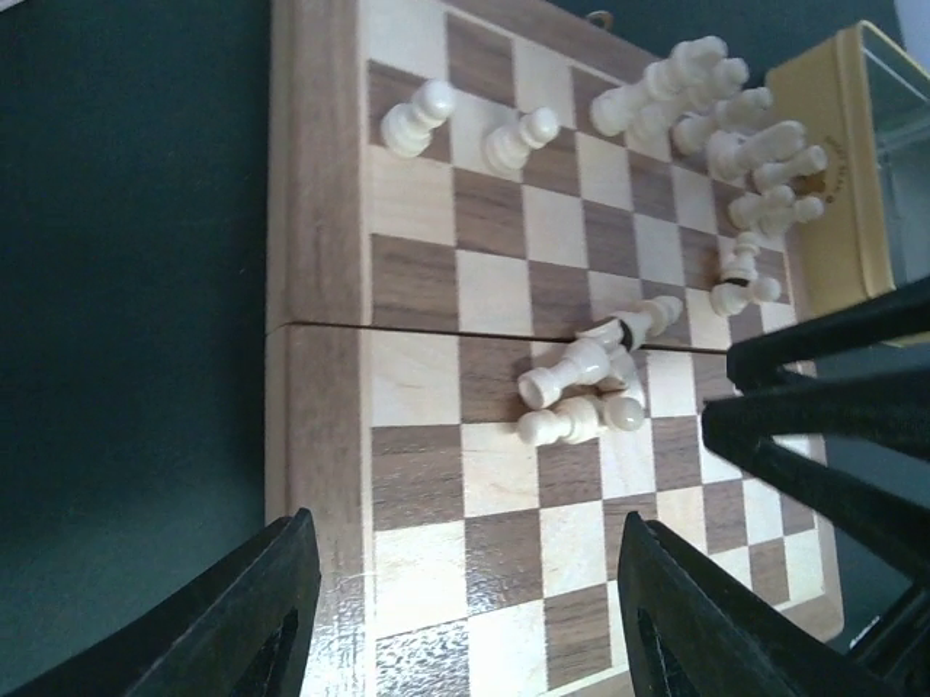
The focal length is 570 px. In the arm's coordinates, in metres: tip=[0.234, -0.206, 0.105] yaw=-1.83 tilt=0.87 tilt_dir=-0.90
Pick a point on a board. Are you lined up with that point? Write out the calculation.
Board: pixel (427, 243)
Where the gripper would land if it went straight down: (320, 519)
Offset right in the image ≈ 0.030 m
Offset up in the image ≈ 0.086 m
Image right, in the arm's axes = (cos(yaw), sin(yaw)) = (cos(-1.83), sin(-1.83)) = (-0.256, -0.967)
Image up, in the arm's axes = (-sin(yaw), cos(yaw)) = (0.967, -0.256)
Move = offset right × image right + offset up × image up = 0.030 × (-0.256, -0.967) + 0.086 × (0.967, -0.256) = (0.075, -0.051) m
Target = tip + move = (0.234, -0.206) + (0.075, -0.051) = (0.309, -0.257) m
Distance to move = √(0.075² + (-0.051)²) = 0.091 m
Lined up (within 0.02 m)? 0.091 ≥ 0.02, so no
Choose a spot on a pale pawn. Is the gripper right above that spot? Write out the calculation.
Pale pawn: pixel (808, 160)
Where the gripper would land if it went straight down: (320, 519)
Offset right in the image ≈ 0.228 m
Offset up in the image ≈ 0.167 m
Image right, in the arm's axes = (cos(yaw), sin(yaw)) = (cos(-1.83), sin(-1.83)) = (-0.256, -0.967)
Image up, in the arm's axes = (-sin(yaw), cos(yaw)) = (0.967, -0.256)
Move = offset right × image right + offset up × image up = 0.228 × (-0.256, -0.967) + 0.167 × (0.967, -0.256) = (0.103, -0.263) m
Target = tip + move = (0.234, -0.206) + (0.103, -0.263) = (0.337, -0.469) m
Distance to move = √(0.103² + (-0.263)²) = 0.282 m
Lined up (within 0.02 m)? 0.282 ≥ 0.02, so no
